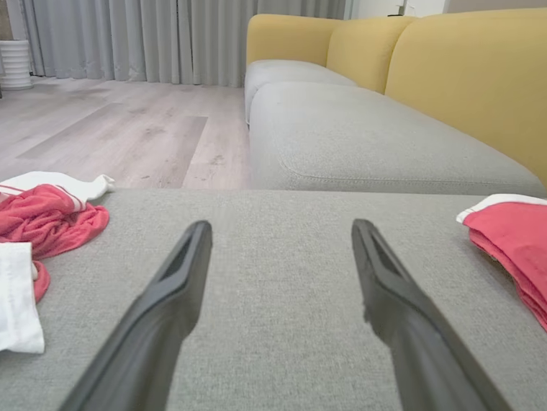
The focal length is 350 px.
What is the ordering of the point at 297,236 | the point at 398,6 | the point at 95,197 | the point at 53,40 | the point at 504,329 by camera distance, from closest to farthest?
the point at 504,329
the point at 297,236
the point at 95,197
the point at 398,6
the point at 53,40

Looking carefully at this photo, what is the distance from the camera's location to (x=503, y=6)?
1.304m

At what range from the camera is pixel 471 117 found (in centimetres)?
98.9

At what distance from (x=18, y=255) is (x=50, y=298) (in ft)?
0.130

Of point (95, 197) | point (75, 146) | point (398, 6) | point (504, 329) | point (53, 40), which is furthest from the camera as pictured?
point (53, 40)

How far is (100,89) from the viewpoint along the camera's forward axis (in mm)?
3029

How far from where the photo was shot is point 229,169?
1544mm

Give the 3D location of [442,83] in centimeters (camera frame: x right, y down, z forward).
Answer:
(56.5, -40.9, 115.5)

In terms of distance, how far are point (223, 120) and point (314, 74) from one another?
0.729 meters

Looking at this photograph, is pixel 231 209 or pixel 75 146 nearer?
pixel 231 209

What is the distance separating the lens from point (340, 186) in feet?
2.018

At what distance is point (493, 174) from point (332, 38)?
2.222 m

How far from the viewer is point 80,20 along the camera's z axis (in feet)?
10.783

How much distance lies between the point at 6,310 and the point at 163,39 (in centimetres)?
372.0

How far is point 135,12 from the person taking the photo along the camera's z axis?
3.298 m

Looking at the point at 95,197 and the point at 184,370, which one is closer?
the point at 184,370

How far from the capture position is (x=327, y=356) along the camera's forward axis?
21.6 cm

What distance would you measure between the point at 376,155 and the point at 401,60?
1.012 m

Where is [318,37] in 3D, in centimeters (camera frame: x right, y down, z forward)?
(34.5, -127.9, 266.4)

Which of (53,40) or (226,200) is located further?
(53,40)

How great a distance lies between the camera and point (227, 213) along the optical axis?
1.241 ft

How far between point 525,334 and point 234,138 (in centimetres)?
182.2

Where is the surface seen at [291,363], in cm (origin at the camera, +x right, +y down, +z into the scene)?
(1.1, 9.5, 21.1)
